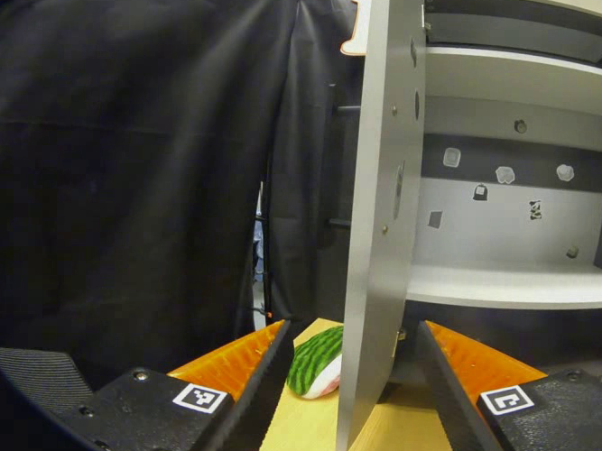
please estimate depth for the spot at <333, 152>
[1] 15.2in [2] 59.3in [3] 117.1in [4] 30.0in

4

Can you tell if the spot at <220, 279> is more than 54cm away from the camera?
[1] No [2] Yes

2

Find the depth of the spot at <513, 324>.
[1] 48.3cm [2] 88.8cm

1

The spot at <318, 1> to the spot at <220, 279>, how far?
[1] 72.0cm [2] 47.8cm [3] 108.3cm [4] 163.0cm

3

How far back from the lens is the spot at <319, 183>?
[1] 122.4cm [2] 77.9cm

2

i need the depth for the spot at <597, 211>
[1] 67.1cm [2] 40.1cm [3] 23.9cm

2

